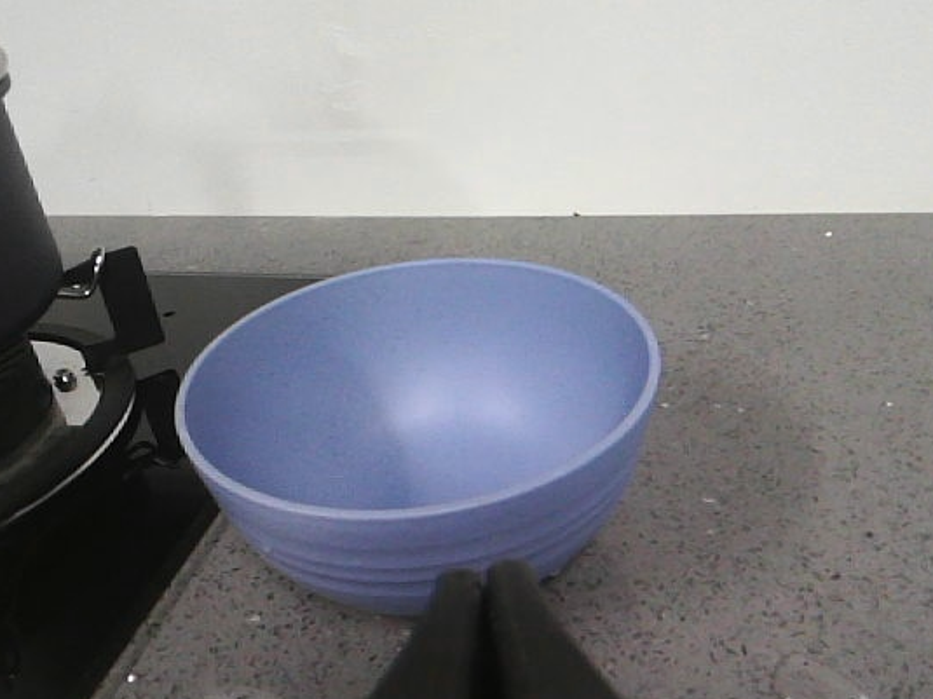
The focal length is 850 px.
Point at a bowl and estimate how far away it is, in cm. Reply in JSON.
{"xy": [400, 424], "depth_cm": 32.9}
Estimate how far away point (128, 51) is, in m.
0.55
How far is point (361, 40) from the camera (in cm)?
51.5
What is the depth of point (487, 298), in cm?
32.6
